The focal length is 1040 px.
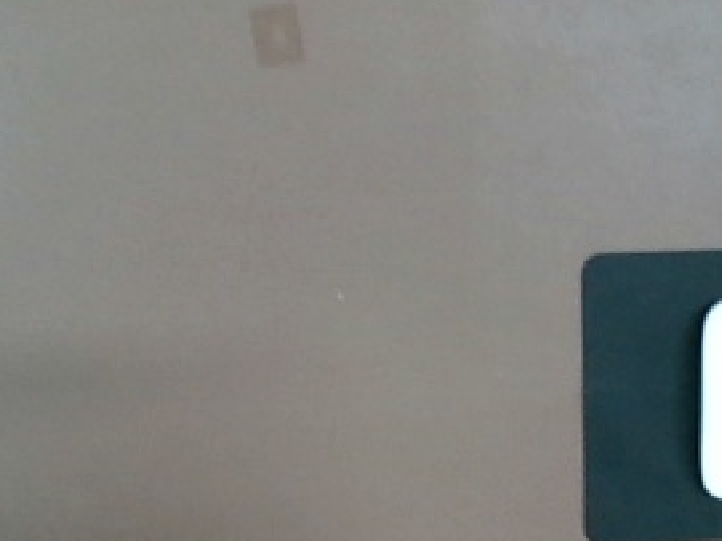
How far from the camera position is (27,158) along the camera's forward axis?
21.53 inches

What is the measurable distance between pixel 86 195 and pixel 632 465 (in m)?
0.324

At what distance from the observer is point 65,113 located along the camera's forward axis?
0.544 meters

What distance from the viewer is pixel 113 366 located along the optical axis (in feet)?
1.819

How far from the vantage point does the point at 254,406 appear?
0.554 m

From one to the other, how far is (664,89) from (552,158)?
0.068 m

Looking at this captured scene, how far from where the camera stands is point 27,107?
54.5 cm

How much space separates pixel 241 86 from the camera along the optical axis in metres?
0.541

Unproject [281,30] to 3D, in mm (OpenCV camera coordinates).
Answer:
(-40, -120, 538)

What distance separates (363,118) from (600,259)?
0.144m

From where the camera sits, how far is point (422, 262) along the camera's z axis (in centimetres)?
54.6

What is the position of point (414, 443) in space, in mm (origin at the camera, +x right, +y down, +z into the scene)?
(29, 94, 554)

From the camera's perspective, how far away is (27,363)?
1.823 ft

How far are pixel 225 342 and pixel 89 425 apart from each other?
8.6cm

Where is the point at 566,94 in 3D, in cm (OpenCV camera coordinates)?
(10.6, -9.0, 53.7)

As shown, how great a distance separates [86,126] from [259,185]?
0.093 m

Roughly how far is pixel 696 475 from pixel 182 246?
0.304 metres

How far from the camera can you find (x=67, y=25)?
541 millimetres
